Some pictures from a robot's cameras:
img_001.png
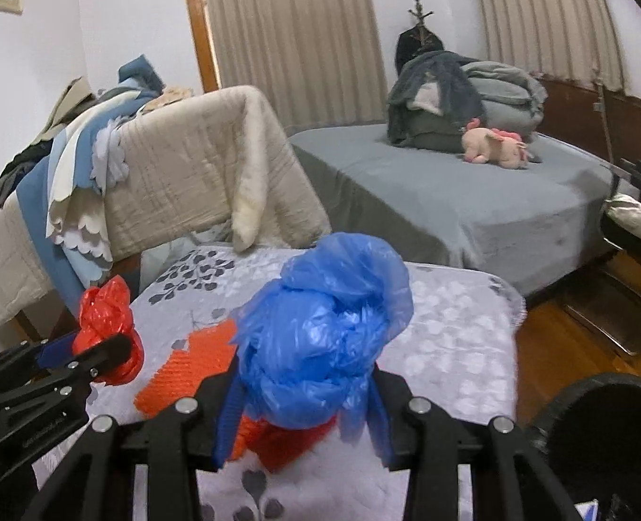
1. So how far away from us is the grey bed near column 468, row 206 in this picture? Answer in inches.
26.0 in
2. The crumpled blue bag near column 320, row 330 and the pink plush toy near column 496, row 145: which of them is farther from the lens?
The pink plush toy
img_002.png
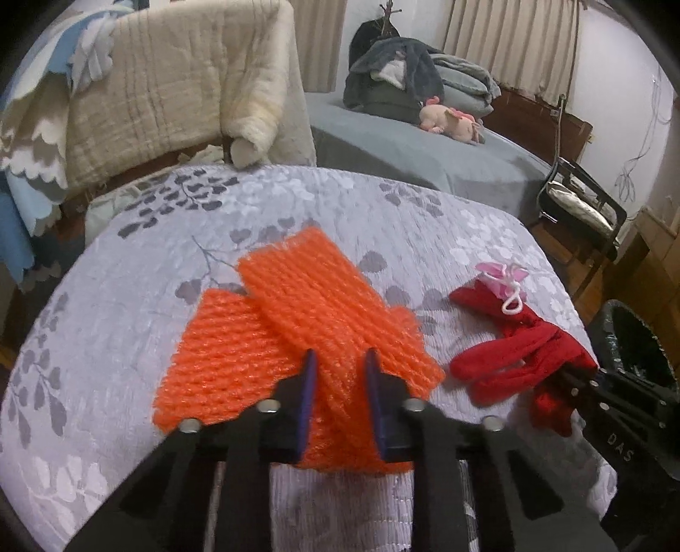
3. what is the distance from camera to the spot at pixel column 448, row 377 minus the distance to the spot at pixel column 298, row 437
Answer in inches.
3.4 in
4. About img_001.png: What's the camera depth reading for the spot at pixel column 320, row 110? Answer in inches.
92.0 in
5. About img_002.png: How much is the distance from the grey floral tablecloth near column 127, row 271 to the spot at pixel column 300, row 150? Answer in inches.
16.7 in
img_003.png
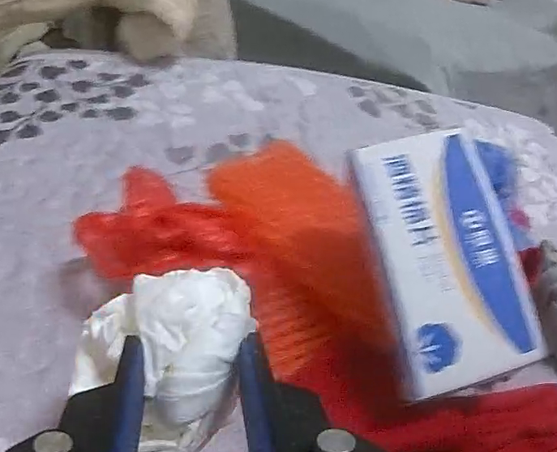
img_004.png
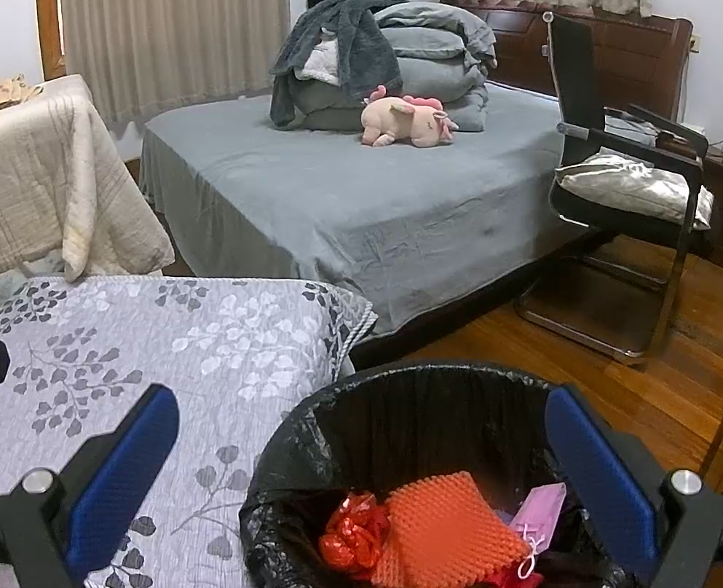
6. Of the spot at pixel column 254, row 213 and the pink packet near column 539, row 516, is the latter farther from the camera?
No
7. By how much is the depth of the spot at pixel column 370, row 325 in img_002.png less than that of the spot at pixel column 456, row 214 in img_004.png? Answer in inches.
37.2 in
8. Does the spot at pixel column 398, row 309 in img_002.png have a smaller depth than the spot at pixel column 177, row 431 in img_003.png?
No
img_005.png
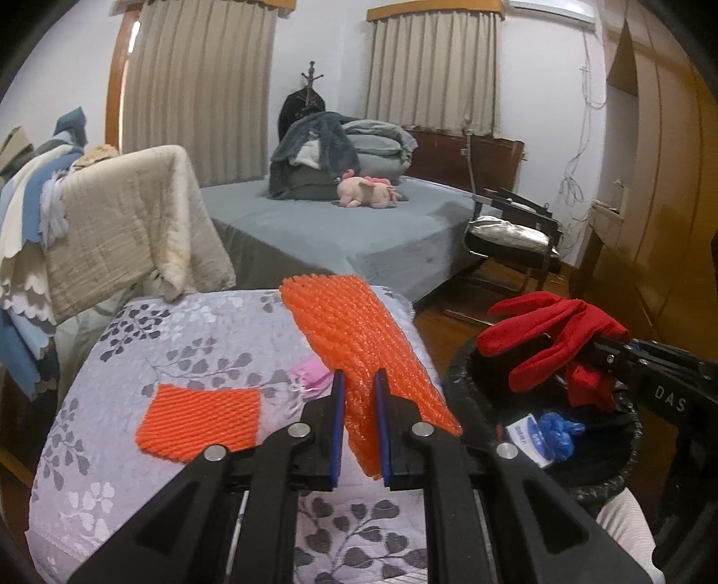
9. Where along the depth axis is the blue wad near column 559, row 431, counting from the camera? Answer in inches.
12.5 in
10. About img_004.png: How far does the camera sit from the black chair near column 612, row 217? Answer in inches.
40.3 in
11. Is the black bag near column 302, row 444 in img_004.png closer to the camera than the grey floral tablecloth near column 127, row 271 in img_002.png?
No
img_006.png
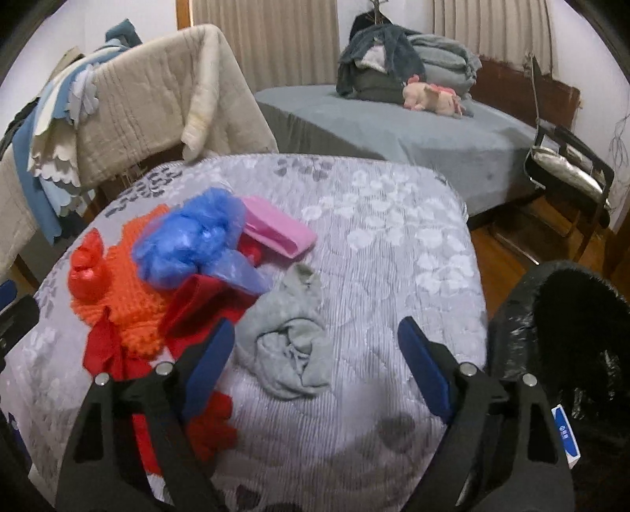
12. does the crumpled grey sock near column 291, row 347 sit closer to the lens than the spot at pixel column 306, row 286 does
Yes
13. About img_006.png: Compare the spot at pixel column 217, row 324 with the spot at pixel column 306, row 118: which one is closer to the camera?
The spot at pixel column 217, row 324
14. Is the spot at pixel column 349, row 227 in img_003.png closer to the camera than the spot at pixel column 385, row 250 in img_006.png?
No
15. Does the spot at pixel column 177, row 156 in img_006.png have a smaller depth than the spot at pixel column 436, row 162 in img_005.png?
Yes
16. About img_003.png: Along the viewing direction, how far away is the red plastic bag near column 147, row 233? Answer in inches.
7.7 in
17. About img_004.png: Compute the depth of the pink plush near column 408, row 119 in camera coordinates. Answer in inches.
52.0 in
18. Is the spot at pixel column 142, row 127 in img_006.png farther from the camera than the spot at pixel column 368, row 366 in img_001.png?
Yes
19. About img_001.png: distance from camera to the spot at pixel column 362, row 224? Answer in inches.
40.4 in
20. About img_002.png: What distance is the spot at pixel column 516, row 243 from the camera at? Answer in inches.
11.2 in
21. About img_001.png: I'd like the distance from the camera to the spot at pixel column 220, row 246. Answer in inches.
21.9 in
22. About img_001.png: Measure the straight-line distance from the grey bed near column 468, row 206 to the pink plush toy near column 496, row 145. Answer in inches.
21.8 in
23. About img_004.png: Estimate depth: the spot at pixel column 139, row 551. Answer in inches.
11.9 in
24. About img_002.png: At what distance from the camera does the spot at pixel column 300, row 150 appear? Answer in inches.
18.9 in
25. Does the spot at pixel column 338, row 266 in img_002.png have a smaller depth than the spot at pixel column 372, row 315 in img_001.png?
No
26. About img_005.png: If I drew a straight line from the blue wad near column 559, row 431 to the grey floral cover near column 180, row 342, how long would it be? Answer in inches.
24.5 in
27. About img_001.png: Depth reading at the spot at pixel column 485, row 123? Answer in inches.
41.5 in
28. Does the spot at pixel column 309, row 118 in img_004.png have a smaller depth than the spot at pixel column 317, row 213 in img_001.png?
No
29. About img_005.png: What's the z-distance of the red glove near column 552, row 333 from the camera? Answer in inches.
5.9 in
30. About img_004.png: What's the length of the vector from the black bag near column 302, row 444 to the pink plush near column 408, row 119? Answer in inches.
46.1 in
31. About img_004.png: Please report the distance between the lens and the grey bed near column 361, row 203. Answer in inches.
38.1 in
